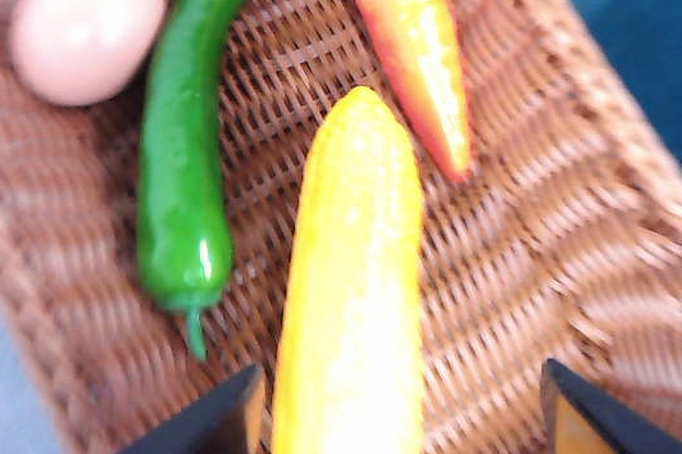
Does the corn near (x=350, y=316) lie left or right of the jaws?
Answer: Left
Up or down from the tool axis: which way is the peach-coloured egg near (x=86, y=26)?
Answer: Up
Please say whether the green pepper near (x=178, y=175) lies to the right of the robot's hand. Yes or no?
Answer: No
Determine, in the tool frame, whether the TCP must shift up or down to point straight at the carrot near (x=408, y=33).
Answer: Up
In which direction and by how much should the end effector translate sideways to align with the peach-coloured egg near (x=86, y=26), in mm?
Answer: Left 111 mm
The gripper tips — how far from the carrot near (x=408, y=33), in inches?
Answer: ~5.3 in
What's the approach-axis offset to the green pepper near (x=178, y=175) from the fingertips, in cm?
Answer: ~9.2 cm
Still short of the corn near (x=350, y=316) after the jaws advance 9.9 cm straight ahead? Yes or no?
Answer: No
